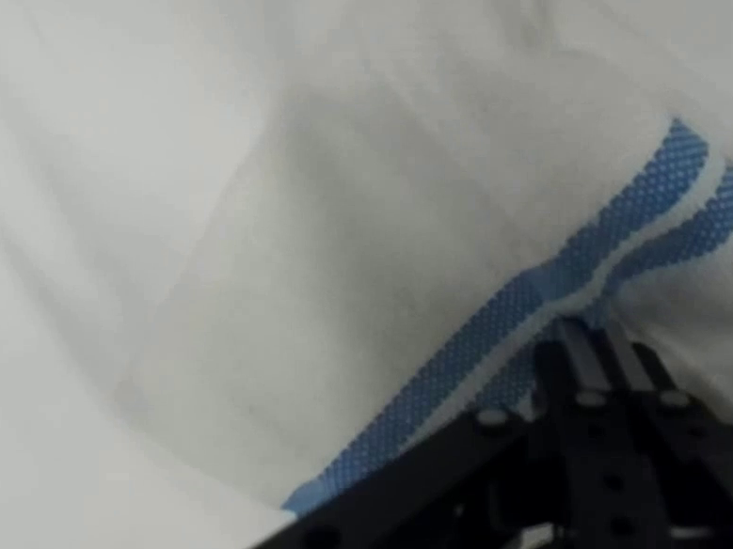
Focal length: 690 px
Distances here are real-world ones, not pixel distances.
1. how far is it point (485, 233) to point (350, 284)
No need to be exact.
Roughly 0.04 metres.
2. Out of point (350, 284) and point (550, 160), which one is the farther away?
point (350, 284)
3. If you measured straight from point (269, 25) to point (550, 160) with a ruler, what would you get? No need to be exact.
Estimated: 0.07 metres.
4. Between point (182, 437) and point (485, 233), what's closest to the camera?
Point (485, 233) is closer to the camera.
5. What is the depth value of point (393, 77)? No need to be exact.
Depth: 0.16 metres.
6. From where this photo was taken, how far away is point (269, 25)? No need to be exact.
Somewhere near 0.17 metres.
